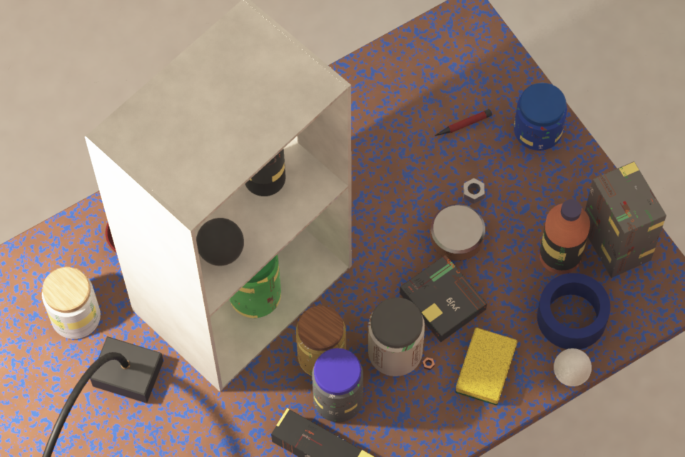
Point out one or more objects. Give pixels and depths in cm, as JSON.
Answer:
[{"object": "can", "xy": [457, 232], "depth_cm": 298.0}]

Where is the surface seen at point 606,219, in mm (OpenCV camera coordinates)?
(397, -13, 2890)

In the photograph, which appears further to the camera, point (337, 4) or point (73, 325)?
point (337, 4)

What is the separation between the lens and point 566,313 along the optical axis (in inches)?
116.50

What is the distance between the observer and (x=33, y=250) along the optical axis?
3.010 metres

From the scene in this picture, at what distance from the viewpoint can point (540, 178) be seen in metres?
3.057

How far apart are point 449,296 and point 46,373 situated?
2.055 feet

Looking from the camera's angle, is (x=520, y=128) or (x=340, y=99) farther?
(x=520, y=128)

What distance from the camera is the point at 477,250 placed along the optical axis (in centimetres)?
299.3

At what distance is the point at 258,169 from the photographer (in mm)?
2421

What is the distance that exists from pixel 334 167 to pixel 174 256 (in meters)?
0.305

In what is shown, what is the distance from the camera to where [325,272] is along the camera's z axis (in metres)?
2.984

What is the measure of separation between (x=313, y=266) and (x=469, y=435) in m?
0.361

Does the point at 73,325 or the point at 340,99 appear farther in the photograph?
the point at 73,325

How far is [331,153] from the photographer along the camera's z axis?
8.811ft

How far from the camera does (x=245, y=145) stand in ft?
7.985

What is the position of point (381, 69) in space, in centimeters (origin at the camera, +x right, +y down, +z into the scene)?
(6.4, -26.0, 314.3)

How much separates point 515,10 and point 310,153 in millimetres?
1538
